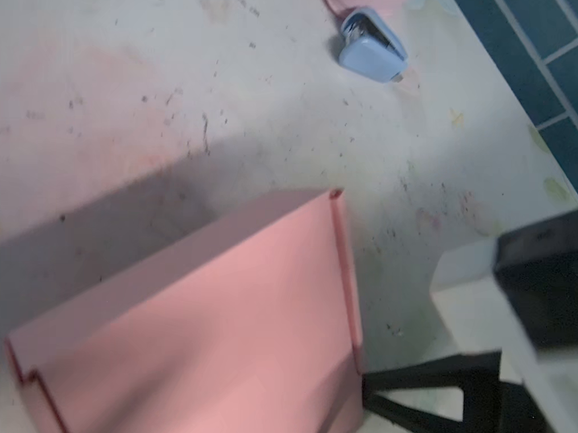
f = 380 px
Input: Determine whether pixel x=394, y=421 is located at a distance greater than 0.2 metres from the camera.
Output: Yes
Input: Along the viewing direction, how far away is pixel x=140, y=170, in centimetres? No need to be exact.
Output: Roughly 23 centimetres from the viewpoint.
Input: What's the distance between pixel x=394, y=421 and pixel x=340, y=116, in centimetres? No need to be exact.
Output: Somewhere around 22 centimetres.
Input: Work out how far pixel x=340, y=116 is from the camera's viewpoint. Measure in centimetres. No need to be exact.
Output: About 35 centimetres from the camera.
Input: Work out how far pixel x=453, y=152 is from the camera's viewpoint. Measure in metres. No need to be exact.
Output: That's 0.42 metres.
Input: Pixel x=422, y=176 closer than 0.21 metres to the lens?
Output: No
